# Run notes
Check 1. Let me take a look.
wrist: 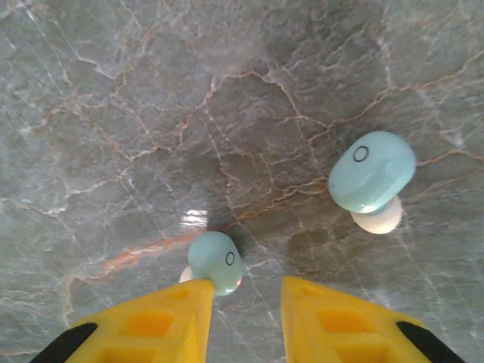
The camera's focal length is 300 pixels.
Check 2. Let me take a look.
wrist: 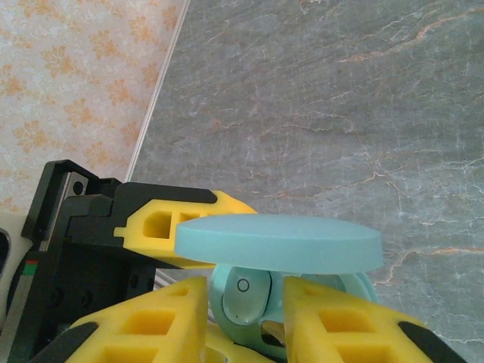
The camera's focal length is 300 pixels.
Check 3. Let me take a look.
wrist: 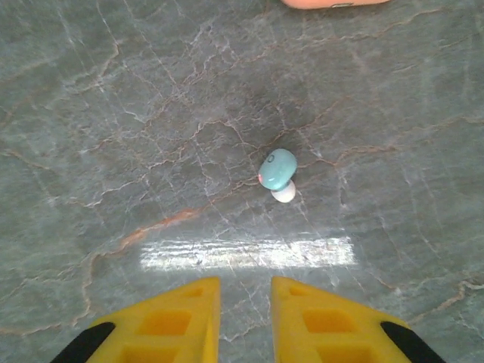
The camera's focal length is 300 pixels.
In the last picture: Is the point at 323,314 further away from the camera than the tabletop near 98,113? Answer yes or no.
No
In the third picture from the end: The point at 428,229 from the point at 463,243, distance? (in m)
About 0.010 meters
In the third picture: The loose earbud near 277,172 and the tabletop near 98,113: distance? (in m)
About 0.103 meters
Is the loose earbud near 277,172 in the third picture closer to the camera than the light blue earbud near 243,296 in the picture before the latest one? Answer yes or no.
No
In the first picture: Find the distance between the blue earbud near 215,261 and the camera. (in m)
About 0.093 meters
